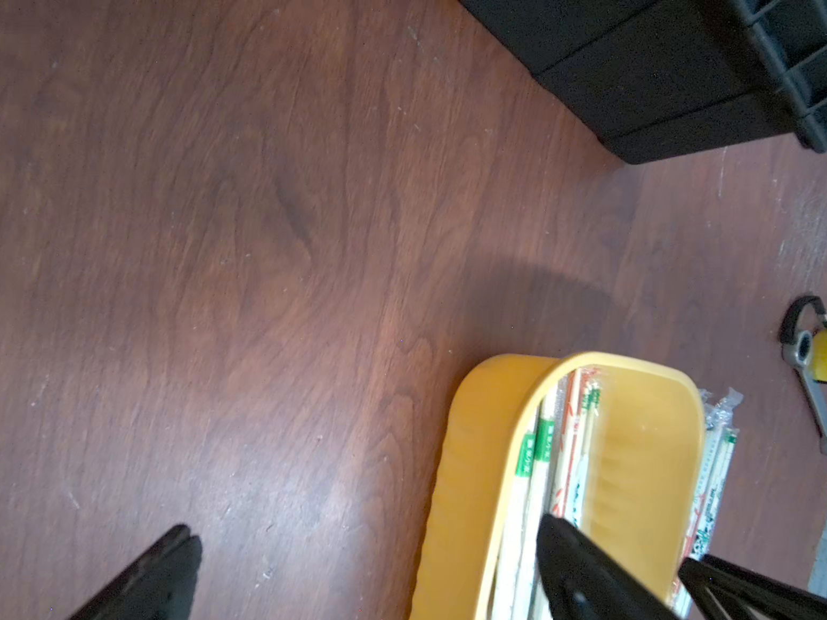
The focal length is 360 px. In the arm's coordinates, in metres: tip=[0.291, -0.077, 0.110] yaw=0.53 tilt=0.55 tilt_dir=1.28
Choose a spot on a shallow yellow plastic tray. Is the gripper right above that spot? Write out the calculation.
Shallow yellow plastic tray: pixel (645, 462)
Going straight down, the gripper lands at: (295, 410)
Gap right in the image ~ 0.242 m
Gap up in the image ~ -0.060 m
Image right, in the arm's axes = (cos(yaw), sin(yaw)) = (cos(0.53), sin(0.53)) = (0.863, 0.506)
Image up, in the arm's axes = (-sin(yaw), cos(yaw)) = (-0.506, 0.863)
Move = gap right * image right + gap up * image up = 0.242 * (0.863, 0.506) + (-0.060) * (-0.506, 0.863) = (0.239, 0.071) m
Target = tip + move = (0.291, -0.077) + (0.239, 0.071) = (0.530, -0.006) m
Length of the move = sqrt(0.239**2 + 0.071**2) = 0.249 m
Lined up (within 0.02 m)? 0.249 >= 0.02, so no
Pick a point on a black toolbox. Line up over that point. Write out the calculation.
Black toolbox: pixel (680, 76)
Going straight down, the gripper lands at: (295, 410)
Gap right in the image ~ 0.182 m
Gap up in the image ~ 0.156 m
Image right, in the arm's axes = (cos(yaw), sin(yaw)) = (cos(0.53), sin(0.53)) = (0.863, 0.506)
Image up, in the arm's axes = (-sin(yaw), cos(yaw)) = (-0.506, 0.863)
Move = gap right * image right + gap up * image up = 0.182 * (0.863, 0.506) + 0.156 * (-0.506, 0.863) = (0.078, 0.227) m
Target = tip + move = (0.291, -0.077) + (0.078, 0.227) = (0.369, 0.150) m
Length of the move = sqrt(0.078**2 + 0.227**2) = 0.240 m
Already lined up (within 0.02 m)? 0.240 >= 0.02, so no
